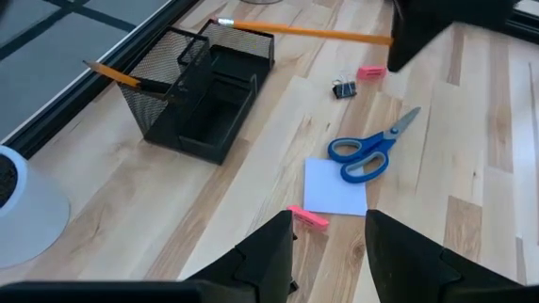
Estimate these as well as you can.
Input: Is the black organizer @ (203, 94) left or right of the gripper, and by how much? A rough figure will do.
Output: Left by 14 cm.
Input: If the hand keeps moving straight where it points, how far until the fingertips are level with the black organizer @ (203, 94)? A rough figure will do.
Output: 31 cm.
